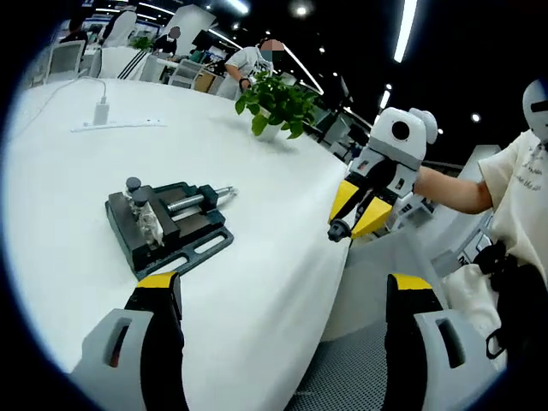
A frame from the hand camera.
Q: How much farther away does the spot at pixel (258, 145) sit than the spot at pixel (233, 250)? Reply in plain English.
A: 43.3cm behind.
Q: Looking at this photo, what's the depth of the spot at pixel (332, 186)? Reply in plain English.
A: Estimated at 81.0cm.
Q: The spot at pixel (185, 212) and the spot at pixel (293, 91): how much farther off is the second one? Reply in plain English.
A: Roughly 43.2cm.
Q: Distance from the spot at pixel (182, 72) to the spot at pixel (258, 145)? Reply in plain English.
A: About 298.1cm, straight-line.
